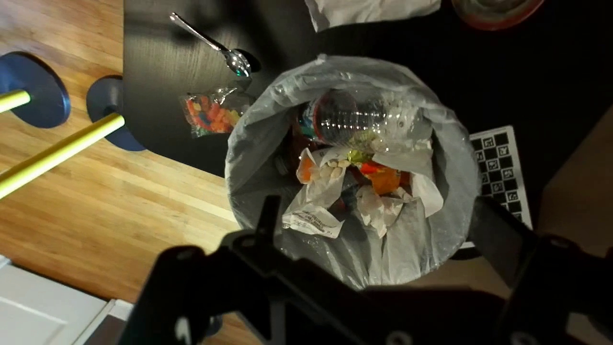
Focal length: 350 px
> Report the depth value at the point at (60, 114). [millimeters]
1650 millimeters
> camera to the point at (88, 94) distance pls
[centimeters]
156 centimeters
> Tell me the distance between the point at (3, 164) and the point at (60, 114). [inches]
25 inches
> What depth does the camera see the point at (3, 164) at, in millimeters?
1936 millimeters
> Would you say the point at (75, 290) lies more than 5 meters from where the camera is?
No
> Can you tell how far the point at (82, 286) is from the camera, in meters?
2.49 meters
